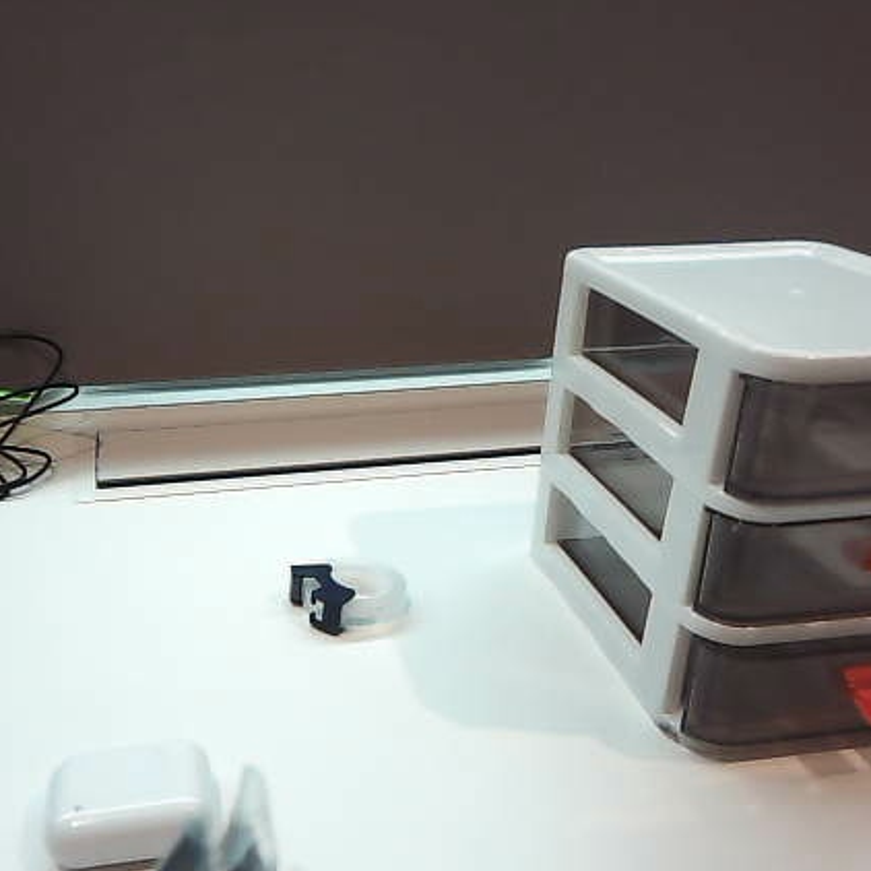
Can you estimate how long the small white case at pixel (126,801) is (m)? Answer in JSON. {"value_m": 0.055}
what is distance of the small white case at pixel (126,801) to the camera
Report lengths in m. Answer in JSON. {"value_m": 0.301}
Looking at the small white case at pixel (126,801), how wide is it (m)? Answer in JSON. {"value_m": 0.039}
